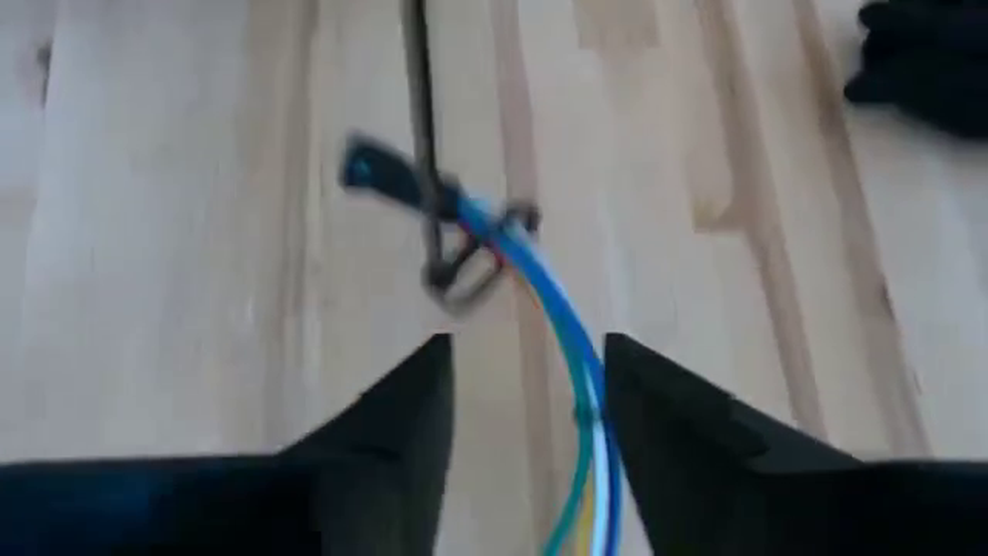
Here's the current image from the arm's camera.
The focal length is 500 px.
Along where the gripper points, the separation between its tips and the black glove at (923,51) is 147 mm.
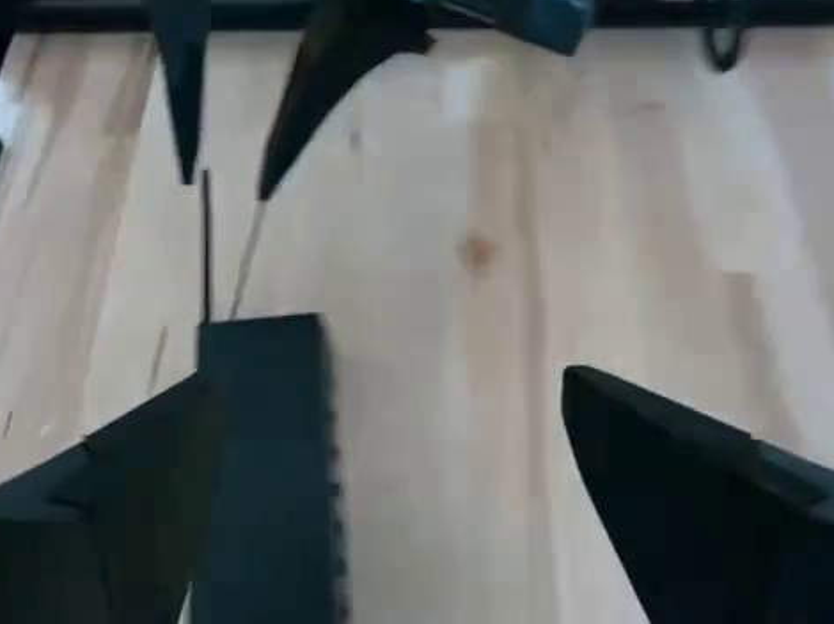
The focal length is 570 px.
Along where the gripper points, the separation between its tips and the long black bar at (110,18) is 320 mm.
